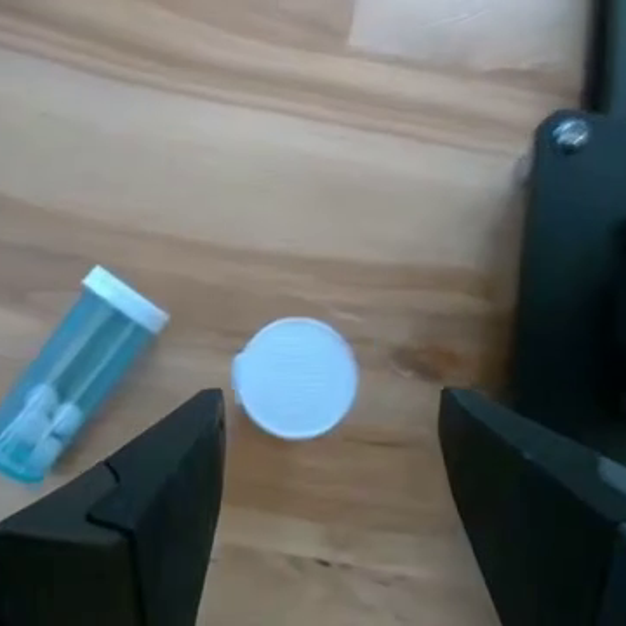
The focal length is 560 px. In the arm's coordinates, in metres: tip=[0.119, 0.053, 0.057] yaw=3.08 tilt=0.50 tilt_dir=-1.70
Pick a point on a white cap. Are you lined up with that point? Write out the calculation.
White cap: pixel (112, 289)
Where the gripper would land: (312, 403)
Offset right in the image ≈ -0.060 m
Offset up in the image ≈ 0.032 m
Image right, in the arm's axes = (cos(yaw), sin(yaw)) = (cos(3.08), sin(3.08)) = (-0.998, 0.062)
Image up, in the arm's axes = (-sin(yaw), cos(yaw)) = (-0.062, -0.998)
Move = offset right × image right + offset up × image up = -0.060 × (-0.998, 0.062) + 0.032 × (-0.062, -0.998) = (0.058, -0.036) m
Goal = tip + move = (0.119, 0.053) + (0.058, -0.036) = (0.177, 0.017) m
Length of the move = √(0.058² + (-0.036)²) = 0.068 m
Lined up (within 0.02 m)? 0.068 ≥ 0.02, so no
